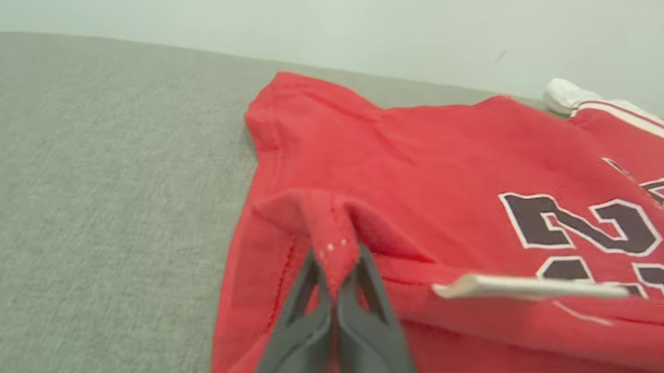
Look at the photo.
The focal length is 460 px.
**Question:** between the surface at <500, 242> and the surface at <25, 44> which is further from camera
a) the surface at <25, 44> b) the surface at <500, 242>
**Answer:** a)

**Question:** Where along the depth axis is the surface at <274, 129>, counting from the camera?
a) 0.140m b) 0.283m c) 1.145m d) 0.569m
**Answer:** b)

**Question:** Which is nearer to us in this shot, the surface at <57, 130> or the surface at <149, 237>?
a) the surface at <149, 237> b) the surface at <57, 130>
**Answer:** a)

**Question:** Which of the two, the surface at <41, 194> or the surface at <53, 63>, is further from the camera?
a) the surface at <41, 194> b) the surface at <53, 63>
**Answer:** b)

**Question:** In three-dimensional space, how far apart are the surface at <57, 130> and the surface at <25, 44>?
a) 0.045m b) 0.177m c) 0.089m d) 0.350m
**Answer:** b)

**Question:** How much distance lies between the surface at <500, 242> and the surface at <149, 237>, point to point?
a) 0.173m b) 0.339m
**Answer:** a)

